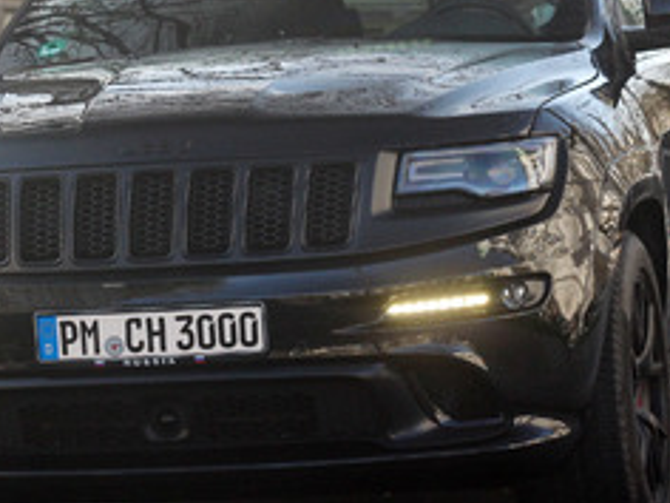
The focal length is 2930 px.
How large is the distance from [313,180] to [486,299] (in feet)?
1.56

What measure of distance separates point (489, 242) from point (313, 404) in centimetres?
54

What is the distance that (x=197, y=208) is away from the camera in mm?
6667

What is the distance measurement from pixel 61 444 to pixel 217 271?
0.57m

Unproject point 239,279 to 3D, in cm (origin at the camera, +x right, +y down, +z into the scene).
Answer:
(-21, 6, 657)

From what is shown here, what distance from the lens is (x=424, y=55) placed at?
24.2ft

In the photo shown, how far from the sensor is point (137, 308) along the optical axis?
6583 millimetres

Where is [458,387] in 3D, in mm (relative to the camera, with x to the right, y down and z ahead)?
(280, 309, 6657)

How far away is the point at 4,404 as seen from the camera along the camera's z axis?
674 centimetres

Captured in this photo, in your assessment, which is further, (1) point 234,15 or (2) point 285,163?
(1) point 234,15

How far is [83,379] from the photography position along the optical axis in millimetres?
6648

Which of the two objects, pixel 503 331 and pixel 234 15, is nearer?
pixel 503 331

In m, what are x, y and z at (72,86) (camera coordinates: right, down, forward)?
(-0.66, -0.41, 7.33)

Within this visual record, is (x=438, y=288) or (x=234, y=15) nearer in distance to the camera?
(x=438, y=288)

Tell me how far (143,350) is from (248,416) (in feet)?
0.94

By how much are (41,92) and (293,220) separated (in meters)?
1.00

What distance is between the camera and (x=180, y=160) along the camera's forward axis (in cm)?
666

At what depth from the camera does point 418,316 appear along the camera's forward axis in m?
6.58

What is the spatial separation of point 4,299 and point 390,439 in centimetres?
93

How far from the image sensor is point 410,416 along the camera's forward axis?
664cm

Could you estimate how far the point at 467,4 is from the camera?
25.8 feet
